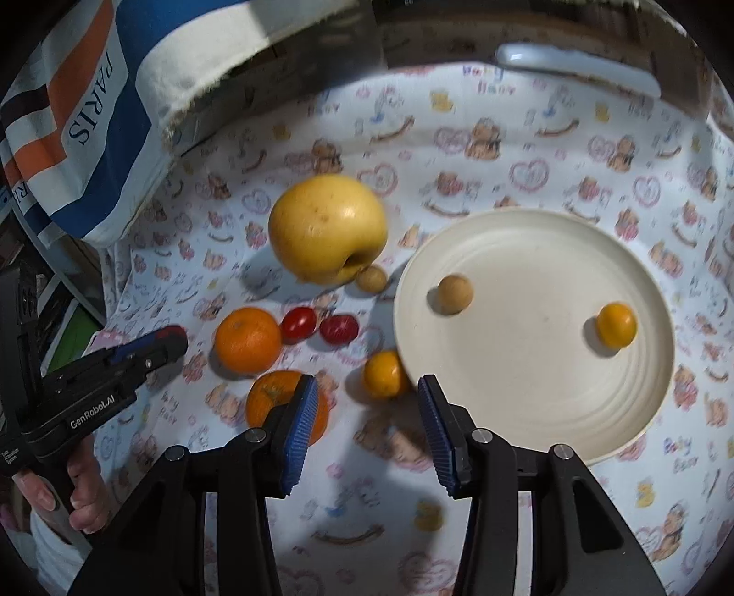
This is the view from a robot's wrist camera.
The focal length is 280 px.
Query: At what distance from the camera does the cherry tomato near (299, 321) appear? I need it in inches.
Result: 7.8in
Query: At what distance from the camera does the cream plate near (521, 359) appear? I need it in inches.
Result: 5.8in
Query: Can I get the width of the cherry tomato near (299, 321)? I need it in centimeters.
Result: 2.8cm
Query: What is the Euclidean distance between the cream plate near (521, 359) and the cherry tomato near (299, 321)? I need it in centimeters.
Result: 15.1cm
